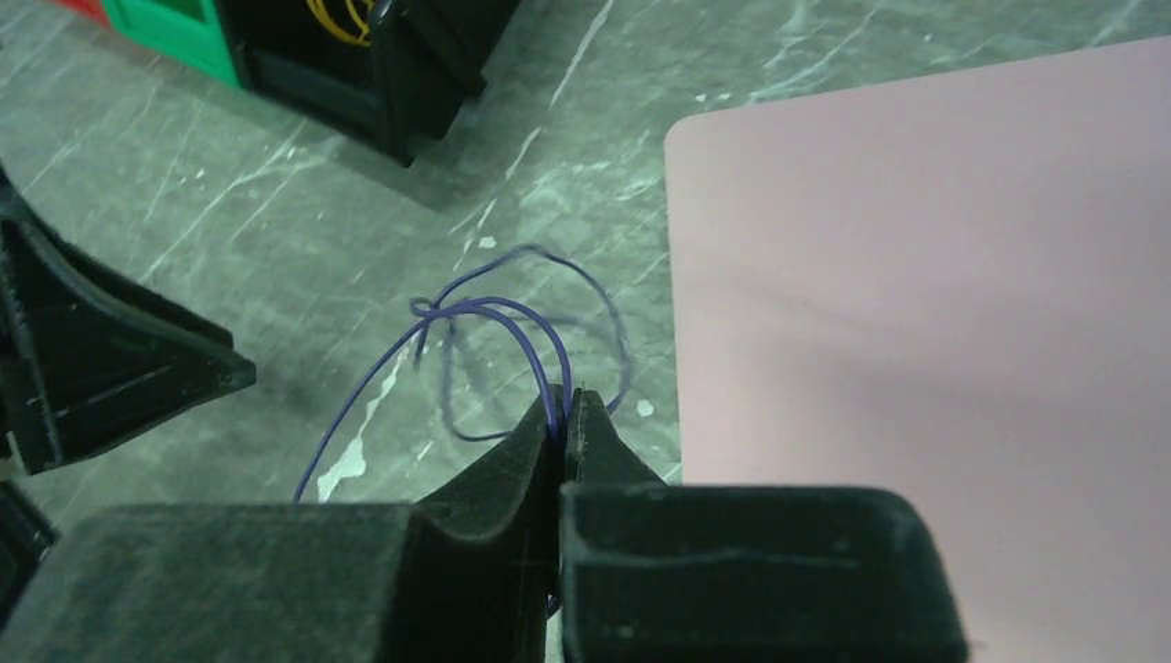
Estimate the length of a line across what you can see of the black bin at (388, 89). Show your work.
Physical size ≈ 13.0 cm
Opposite edges: (242, 82), (485, 82)
Size in pixels = 485 - 242 = 243 px
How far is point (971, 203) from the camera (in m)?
0.234
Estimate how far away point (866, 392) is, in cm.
23.0
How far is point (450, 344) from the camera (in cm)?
28.7
